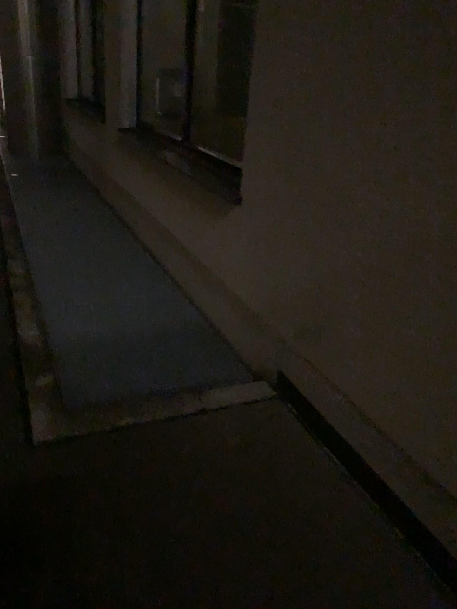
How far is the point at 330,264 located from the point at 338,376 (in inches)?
17.3

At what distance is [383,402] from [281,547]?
588mm

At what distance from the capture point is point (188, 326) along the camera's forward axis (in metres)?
2.99

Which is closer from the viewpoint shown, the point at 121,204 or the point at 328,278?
the point at 328,278

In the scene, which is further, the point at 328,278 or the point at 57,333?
the point at 57,333

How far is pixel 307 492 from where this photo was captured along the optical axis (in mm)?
1854

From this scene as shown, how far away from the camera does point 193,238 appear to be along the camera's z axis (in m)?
3.28

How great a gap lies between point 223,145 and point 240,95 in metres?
0.40

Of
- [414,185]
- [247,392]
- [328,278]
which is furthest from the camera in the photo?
[247,392]

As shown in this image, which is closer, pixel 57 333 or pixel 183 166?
pixel 57 333

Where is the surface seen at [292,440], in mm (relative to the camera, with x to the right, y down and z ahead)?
(273, 596, 2111)

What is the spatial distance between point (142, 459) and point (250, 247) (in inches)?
45.4

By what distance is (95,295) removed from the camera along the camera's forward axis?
327 centimetres

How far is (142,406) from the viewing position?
2232 mm

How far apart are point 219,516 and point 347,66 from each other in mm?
1604

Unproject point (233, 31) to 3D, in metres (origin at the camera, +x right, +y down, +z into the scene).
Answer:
(0.04, -1.84, 3.47)

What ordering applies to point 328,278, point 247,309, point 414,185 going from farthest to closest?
point 247,309
point 328,278
point 414,185

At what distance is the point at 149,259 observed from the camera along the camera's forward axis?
4008 millimetres

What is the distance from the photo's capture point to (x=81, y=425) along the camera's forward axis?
6.85 feet

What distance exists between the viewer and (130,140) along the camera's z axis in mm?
4422

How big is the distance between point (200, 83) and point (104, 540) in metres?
3.27

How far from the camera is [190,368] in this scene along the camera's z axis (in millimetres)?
2551

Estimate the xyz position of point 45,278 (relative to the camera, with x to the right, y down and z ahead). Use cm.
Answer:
(-125, -13, 346)
